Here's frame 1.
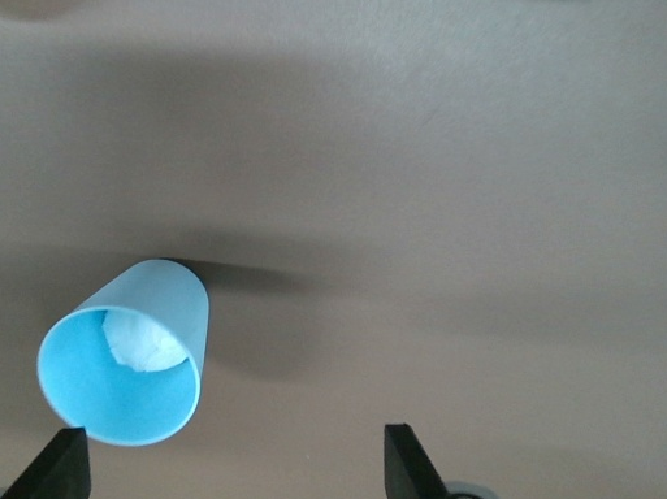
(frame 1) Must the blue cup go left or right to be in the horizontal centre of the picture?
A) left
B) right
B)
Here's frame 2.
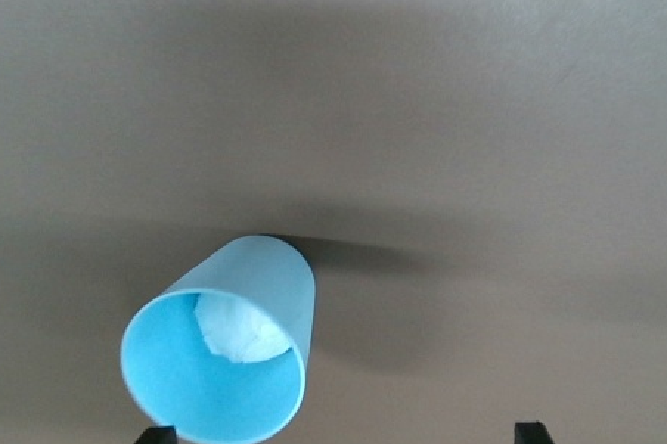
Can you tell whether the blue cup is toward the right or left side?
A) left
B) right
A)
